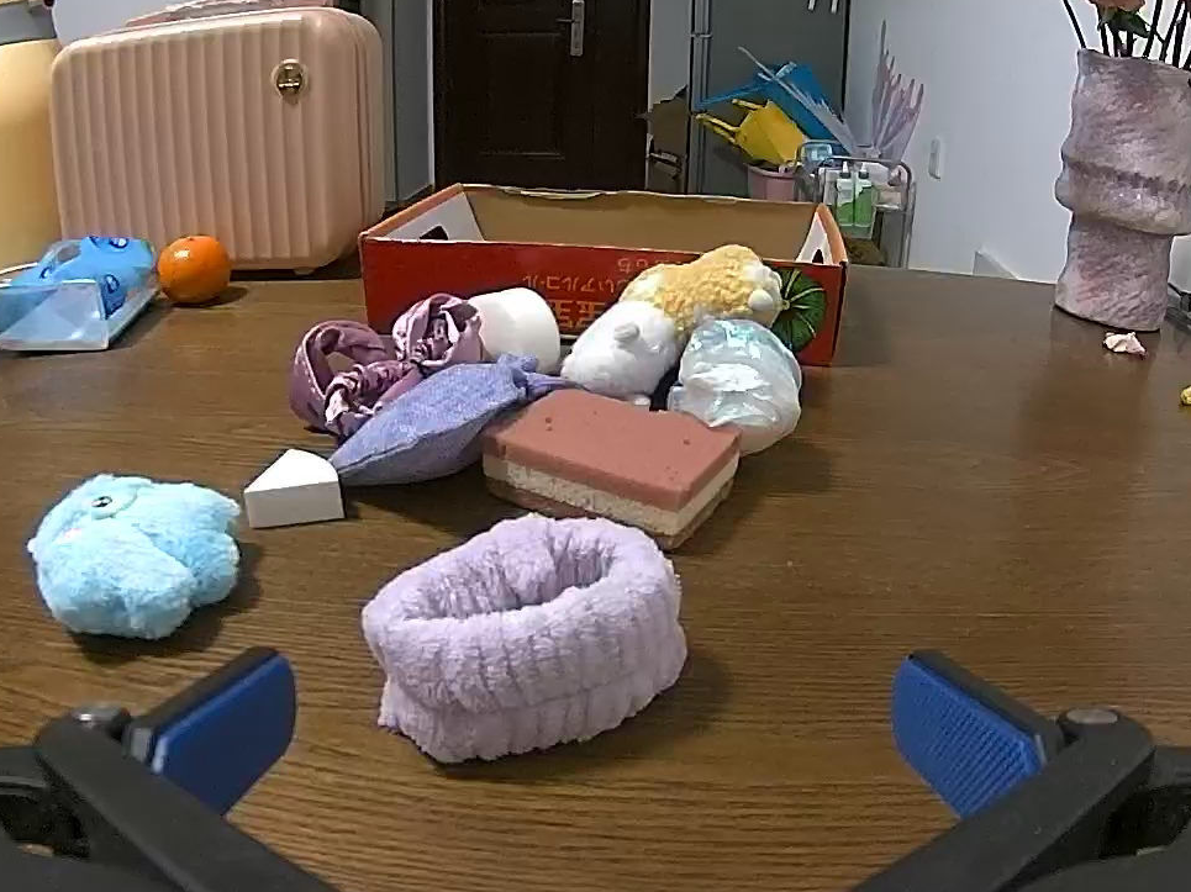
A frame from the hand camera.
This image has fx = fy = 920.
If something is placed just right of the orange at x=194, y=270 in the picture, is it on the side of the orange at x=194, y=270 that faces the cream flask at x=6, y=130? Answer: no
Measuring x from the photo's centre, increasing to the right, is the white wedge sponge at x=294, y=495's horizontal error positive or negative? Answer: negative
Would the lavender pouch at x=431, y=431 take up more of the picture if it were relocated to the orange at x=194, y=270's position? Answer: no
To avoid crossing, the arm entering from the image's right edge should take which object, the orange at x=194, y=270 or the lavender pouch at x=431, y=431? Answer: the lavender pouch
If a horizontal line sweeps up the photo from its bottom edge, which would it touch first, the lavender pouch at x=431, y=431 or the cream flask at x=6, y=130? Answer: the lavender pouch
